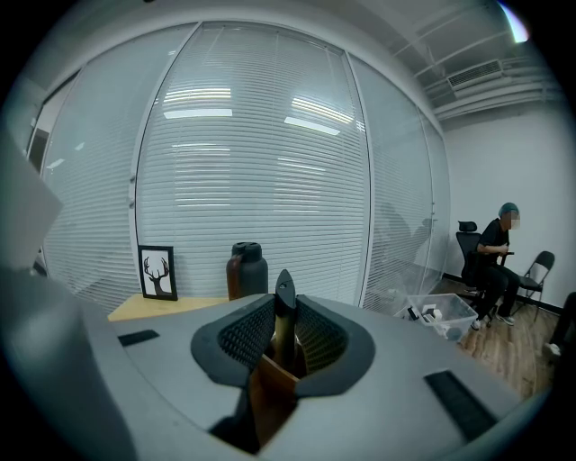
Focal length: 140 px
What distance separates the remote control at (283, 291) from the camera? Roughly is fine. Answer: ~10 cm
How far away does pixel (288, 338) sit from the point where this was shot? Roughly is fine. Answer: ~10 cm
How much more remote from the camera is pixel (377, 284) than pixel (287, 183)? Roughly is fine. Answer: ~24 cm
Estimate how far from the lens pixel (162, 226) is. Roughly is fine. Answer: ~41 cm
